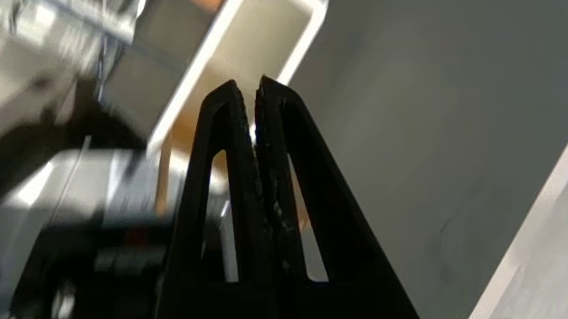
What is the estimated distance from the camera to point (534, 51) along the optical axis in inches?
13.25

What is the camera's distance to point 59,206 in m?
0.753

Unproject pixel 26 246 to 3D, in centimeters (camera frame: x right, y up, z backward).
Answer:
(-34.5, -11.6, -74.7)

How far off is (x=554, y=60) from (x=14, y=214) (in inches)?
25.43

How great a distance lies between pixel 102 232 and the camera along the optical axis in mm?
807

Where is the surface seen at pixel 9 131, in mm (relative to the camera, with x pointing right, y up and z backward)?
(-461, 47, -924)

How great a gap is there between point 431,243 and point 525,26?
13.4 cm

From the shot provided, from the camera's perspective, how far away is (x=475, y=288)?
305 mm

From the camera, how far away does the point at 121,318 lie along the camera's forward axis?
876 mm

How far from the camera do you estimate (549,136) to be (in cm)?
30.9

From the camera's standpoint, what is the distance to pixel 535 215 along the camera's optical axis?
306 mm

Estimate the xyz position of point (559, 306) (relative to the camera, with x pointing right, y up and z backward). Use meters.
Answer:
(0.831, -0.450, -1.949)

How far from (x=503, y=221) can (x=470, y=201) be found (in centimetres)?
2.4

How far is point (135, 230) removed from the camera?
82.5 centimetres

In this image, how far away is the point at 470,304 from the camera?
305 mm
